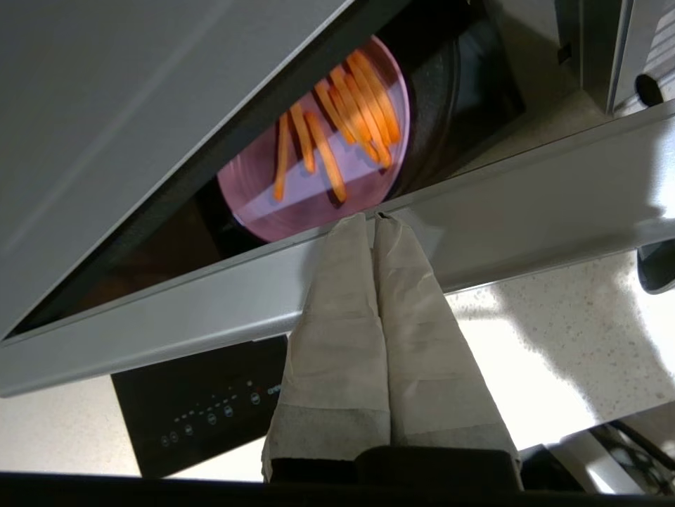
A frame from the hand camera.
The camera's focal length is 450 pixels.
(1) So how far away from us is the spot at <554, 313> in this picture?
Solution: Approximately 377 mm.
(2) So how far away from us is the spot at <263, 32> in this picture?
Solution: Approximately 175 mm.
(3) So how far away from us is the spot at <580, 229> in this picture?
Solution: Approximately 130 mm.
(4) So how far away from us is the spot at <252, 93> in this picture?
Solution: Approximately 177 mm.
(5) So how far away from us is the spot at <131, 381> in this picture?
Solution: Approximately 624 mm.
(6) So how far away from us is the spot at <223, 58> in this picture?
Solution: Approximately 184 mm.
